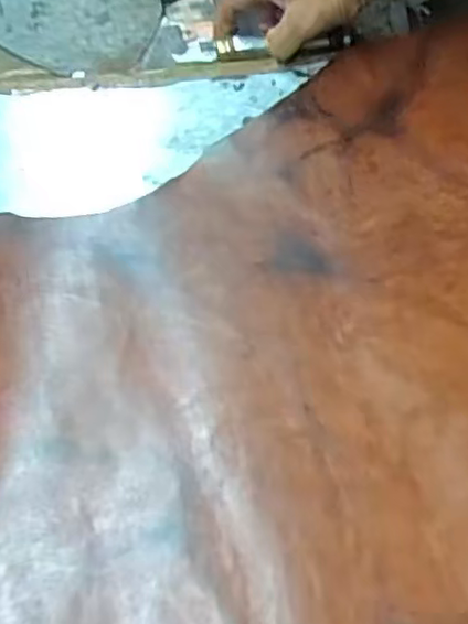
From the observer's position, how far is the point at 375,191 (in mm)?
494

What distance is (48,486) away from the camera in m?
0.430

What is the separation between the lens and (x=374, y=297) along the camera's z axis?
1.524ft

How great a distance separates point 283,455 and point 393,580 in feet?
0.280

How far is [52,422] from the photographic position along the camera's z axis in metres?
0.443

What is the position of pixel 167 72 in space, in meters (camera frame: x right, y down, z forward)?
(-0.052, -0.186, 0.558)

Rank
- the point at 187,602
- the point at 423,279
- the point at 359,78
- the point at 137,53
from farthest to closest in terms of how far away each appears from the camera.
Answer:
the point at 137,53
the point at 359,78
the point at 423,279
the point at 187,602

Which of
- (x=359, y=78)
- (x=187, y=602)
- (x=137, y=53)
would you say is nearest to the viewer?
(x=187, y=602)

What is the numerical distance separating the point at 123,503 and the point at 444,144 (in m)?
0.307

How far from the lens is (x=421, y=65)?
51.6cm

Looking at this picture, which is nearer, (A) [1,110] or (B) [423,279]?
(B) [423,279]

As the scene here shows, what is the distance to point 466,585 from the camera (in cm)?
39.4

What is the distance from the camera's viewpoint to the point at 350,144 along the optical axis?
0.505 m

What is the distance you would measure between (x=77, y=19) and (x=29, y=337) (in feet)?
0.981

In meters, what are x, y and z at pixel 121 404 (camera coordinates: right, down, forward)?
(-0.066, 0.053, 0.451)

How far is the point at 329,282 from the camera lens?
18.57 inches

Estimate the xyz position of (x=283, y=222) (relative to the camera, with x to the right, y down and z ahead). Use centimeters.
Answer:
(3.3, -6.1, 49.4)

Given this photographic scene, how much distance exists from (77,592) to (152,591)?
0.039 meters

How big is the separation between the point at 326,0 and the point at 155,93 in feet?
0.483

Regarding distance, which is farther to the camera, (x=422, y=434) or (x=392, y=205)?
(x=392, y=205)

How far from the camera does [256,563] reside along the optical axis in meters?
0.408

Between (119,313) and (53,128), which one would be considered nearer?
(119,313)

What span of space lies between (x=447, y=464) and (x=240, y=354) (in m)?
0.134
